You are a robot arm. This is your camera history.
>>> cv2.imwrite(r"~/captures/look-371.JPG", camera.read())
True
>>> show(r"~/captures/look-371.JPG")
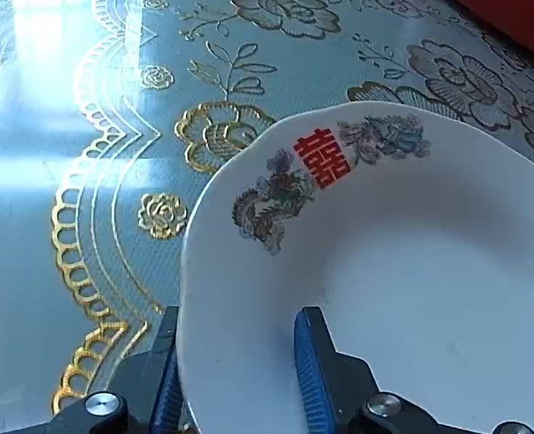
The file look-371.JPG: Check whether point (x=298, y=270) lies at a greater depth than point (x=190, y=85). no
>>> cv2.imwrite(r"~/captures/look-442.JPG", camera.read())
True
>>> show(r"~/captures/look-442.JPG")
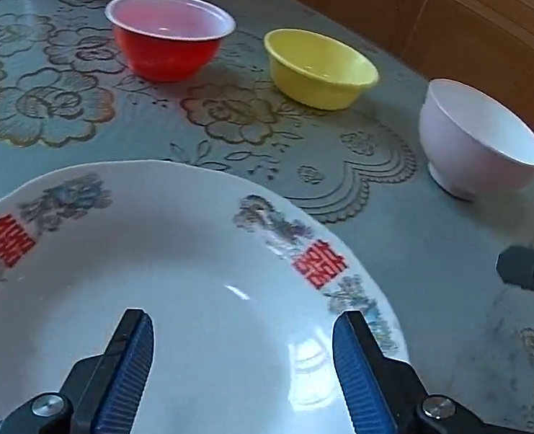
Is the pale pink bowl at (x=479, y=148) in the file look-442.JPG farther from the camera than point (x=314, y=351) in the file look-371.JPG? yes
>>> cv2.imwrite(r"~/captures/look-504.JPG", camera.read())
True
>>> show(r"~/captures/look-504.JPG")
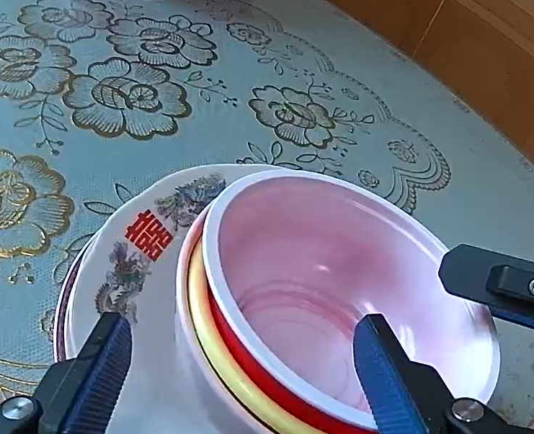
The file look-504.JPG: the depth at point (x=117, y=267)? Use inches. 7 in
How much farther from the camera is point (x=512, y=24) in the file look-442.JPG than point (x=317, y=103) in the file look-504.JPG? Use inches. 23 in
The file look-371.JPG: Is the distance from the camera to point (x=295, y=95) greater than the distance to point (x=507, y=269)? yes
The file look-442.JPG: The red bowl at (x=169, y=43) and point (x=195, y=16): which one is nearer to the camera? the red bowl at (x=169, y=43)
